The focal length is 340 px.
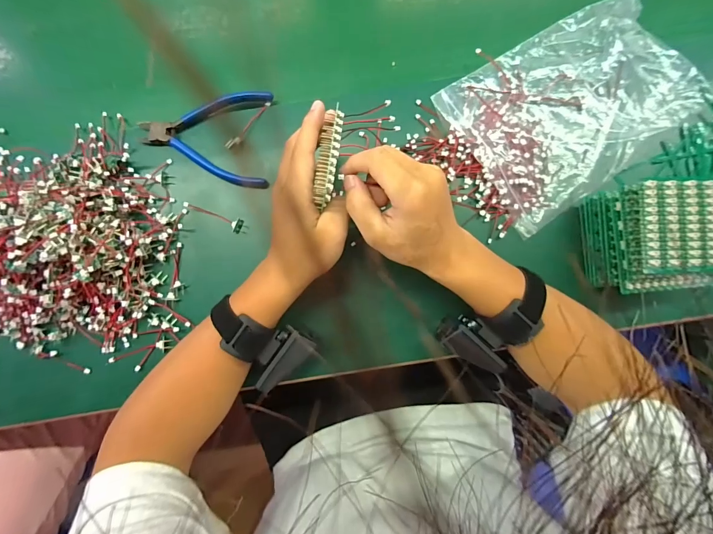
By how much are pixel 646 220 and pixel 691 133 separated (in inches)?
6.34

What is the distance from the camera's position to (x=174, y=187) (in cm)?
36.7

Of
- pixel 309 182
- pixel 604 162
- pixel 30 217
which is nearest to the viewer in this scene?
pixel 309 182

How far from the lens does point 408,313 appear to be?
14.31 inches

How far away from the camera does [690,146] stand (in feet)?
1.177

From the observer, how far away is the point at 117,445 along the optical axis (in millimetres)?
296

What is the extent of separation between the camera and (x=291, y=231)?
28.3 cm

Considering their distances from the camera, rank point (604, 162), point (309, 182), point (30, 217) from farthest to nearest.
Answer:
point (604, 162) → point (30, 217) → point (309, 182)

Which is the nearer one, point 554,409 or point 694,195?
point 694,195

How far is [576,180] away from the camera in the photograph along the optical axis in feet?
1.170

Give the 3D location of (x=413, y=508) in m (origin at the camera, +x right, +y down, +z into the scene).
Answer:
(0.065, 0.278, 0.390)

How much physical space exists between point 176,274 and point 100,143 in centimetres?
16.1

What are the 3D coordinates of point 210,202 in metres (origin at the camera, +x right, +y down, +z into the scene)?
(-0.156, -0.070, 0.364)

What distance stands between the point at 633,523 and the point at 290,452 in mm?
420

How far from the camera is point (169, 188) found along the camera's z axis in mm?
367

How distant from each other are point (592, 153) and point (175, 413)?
487 millimetres

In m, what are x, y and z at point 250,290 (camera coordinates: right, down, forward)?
(-0.094, 0.021, 0.301)

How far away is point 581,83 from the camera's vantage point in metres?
0.358

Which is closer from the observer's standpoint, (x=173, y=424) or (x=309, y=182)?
(x=309, y=182)

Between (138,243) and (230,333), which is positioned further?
(138,243)

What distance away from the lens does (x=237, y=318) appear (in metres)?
0.292

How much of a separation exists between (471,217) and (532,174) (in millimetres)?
72

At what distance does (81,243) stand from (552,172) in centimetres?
46.8
